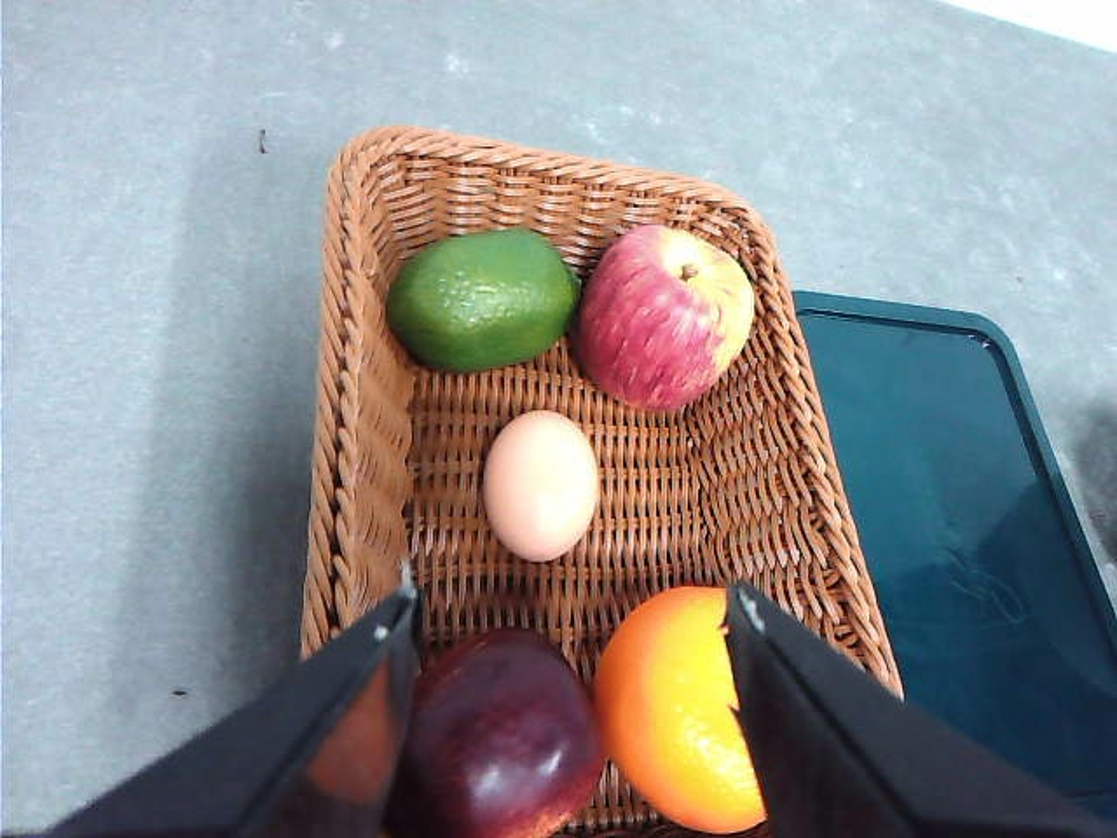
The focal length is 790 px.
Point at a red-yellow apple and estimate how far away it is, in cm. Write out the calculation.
Pixel: (665, 318)
Endpoints: (619, 397), (705, 243)
Size in pixels = sqrt((705 - 619)**2 + (397 - 243)**2) = 176 px
True size ~ 7.4 cm
Distance = focal length * true size / size in pixels = 790 * 7.4 / 176 = 33.2 cm
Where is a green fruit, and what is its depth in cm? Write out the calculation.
Pixel: (482, 301)
Endpoints: (390, 319), (576, 281)
Size in pixels = sqrt((576 - 390)**2 + (319 - 281)**2) = 190 px
True size ~ 7.7 cm
Distance = focal length * true size / size in pixels = 790 * 7.7 / 190 = 32.0 cm
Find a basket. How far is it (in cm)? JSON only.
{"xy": [723, 487], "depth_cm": 34.6}
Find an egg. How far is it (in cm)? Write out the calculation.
Pixel: (541, 480)
Endpoints: (540, 411), (540, 561)
Size in pixels = 561 - 411 = 150 px
True size ~ 5.8 cm
Distance = focal length * true size / size in pixels = 790 * 5.8 / 150 = 30.5 cm
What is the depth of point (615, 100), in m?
0.483
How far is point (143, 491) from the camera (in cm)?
29.3
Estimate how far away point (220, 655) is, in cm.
27.5
